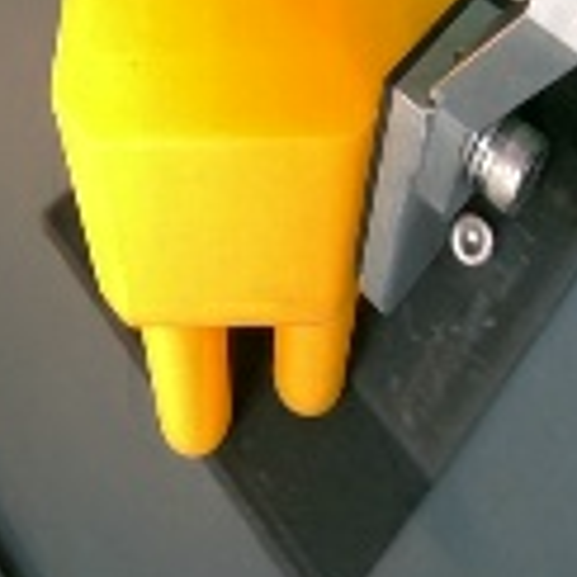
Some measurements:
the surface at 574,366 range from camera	19 cm
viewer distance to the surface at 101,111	11 cm
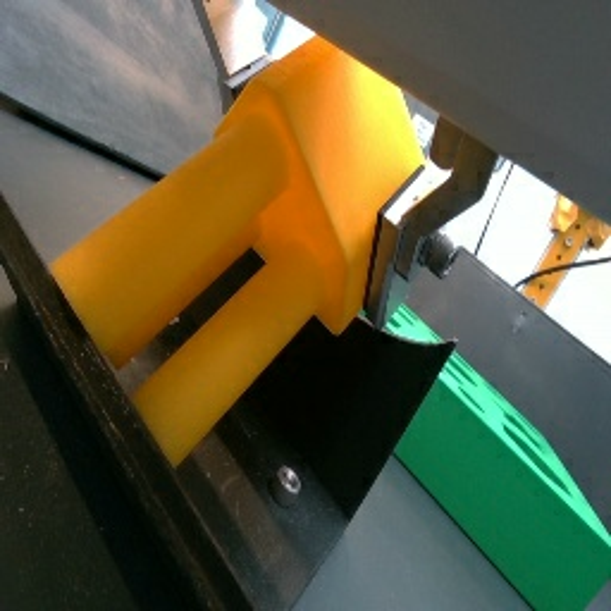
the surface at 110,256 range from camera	9 cm
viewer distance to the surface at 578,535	21 cm
